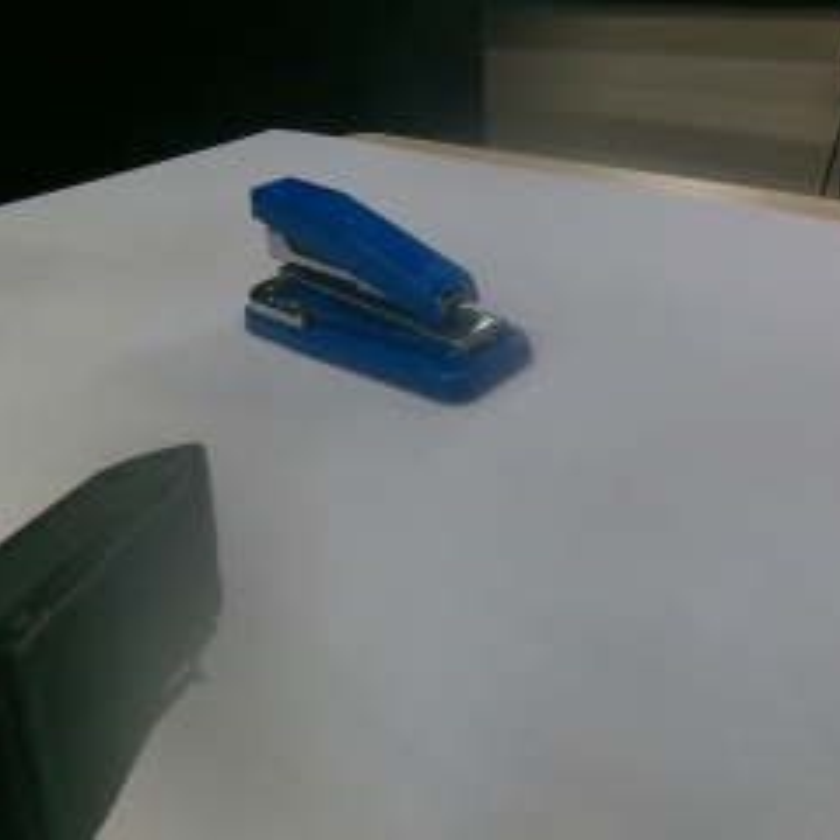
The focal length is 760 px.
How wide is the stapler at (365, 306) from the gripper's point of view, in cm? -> 6 cm
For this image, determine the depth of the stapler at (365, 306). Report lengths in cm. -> 31 cm
